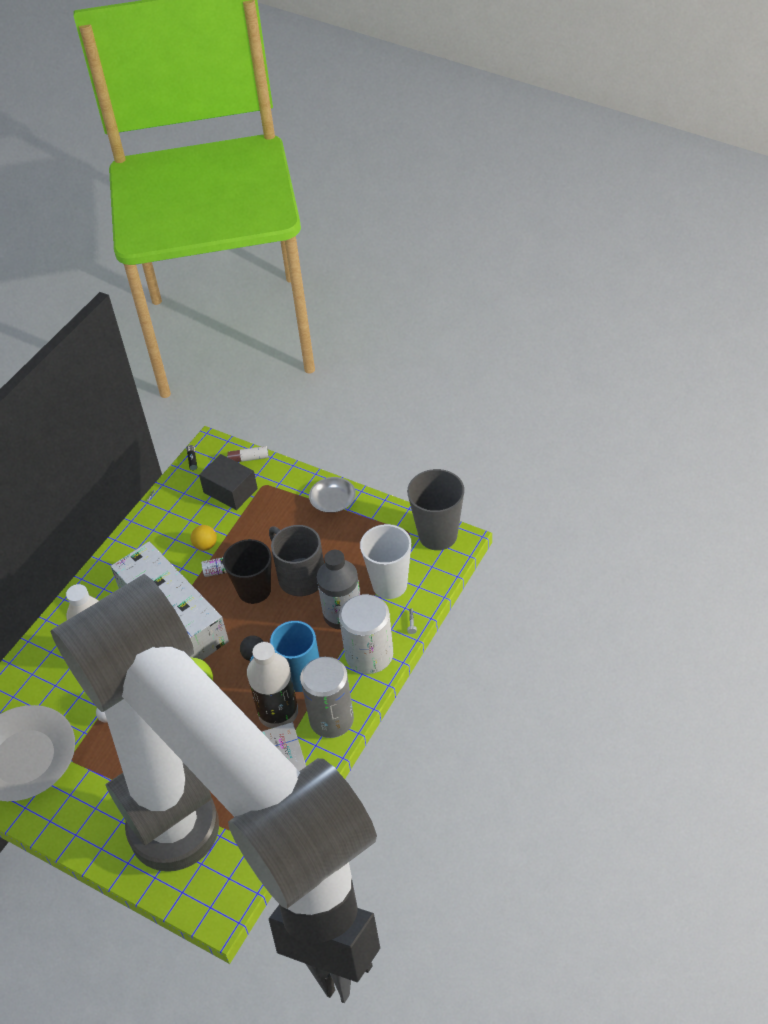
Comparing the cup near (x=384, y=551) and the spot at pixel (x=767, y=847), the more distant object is the spot at pixel (x=767, y=847).
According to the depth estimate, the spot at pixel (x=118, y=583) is 2.01m from the camera.
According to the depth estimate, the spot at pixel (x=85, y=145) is 4.04m from the camera.
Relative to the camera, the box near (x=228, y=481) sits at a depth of 2.12m.
